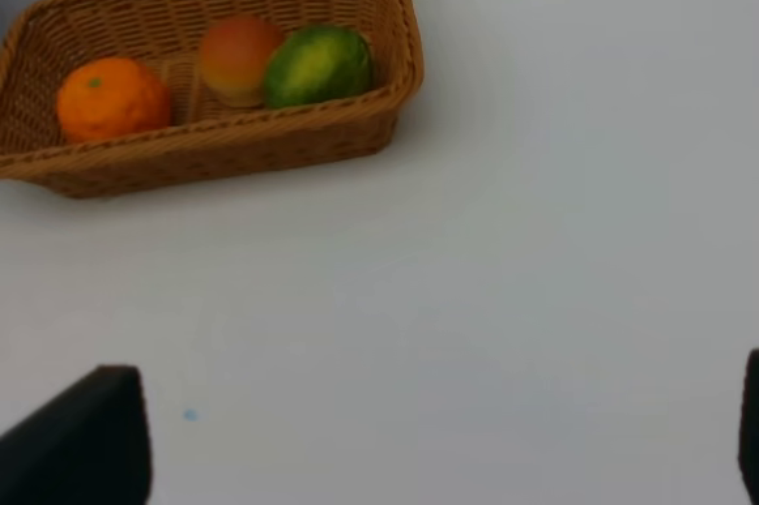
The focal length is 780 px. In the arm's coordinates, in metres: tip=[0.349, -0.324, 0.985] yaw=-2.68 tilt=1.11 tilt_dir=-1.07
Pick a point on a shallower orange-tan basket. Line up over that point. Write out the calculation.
Shallower orange-tan basket: at (197, 146)
Spot straight below the gripper: below the image
Error right in the image: about -0.153 m
Error up in the image: about 0.281 m
Image right, in the arm's axes = (cos(yaw), sin(yaw)) = (cos(-2.68), sin(-2.68)) = (-0.895, -0.445)
Image up, in the arm's axes = (-sin(yaw), cos(yaw)) = (0.445, -0.895)
Move = error right * image right + error up * image up = -0.153 * (-0.895, -0.445) + 0.281 * (0.445, -0.895) = (0.262, -0.183) m
New position = tip + move = (0.349, -0.324) + (0.262, -0.183) = (0.611, -0.507) m
Distance to move = sqrt(0.262^2 + (-0.183)^2) = 0.320 m
Already lined up (within 0.02 m)? 0.320 >= 0.02, so no
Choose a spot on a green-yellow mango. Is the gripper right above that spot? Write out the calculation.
Green-yellow mango: at (316, 67)
Spot straight below the gripper: below the image
Error right in the image: about -0.084 m
Error up in the image: about 0.337 m
Image right, in the arm's axes = (cos(yaw), sin(yaw)) = (cos(-2.68), sin(-2.68)) = (-0.895, -0.445)
Image up, in the arm's axes = (-sin(yaw), cos(yaw)) = (0.445, -0.895)
Move = error right * image right + error up * image up = -0.084 * (-0.895, -0.445) + 0.337 * (0.445, -0.895) = (0.225, -0.264) m
New position = tip + move = (0.349, -0.324) + (0.225, -0.264) = (0.574, -0.588) m
Distance to move = sqrt(0.225^2 + (-0.264)^2) = 0.347 m
Lined up (within 0.02 m)? 0.347 >= 0.02, so no
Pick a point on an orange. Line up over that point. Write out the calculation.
Orange: at (111, 97)
Spot straight below the gripper: below the image
Error right in the image: about -0.216 m
Error up in the image: about 0.325 m
Image right, in the arm's axes = (cos(yaw), sin(yaw)) = (cos(-2.68), sin(-2.68)) = (-0.895, -0.445)
Image up, in the arm's axes = (-sin(yaw), cos(yaw)) = (0.445, -0.895)
Move = error right * image right + error up * image up = -0.216 * (-0.895, -0.445) + 0.325 * (0.445, -0.895) = (0.338, -0.195) m
New position = tip + move = (0.349, -0.324) + (0.338, -0.195) = (0.687, -0.519) m
Distance to move = sqrt(0.338^2 + (-0.195)^2) = 0.390 m
Already lined up (within 0.02 m)? 0.390 >= 0.02, so no
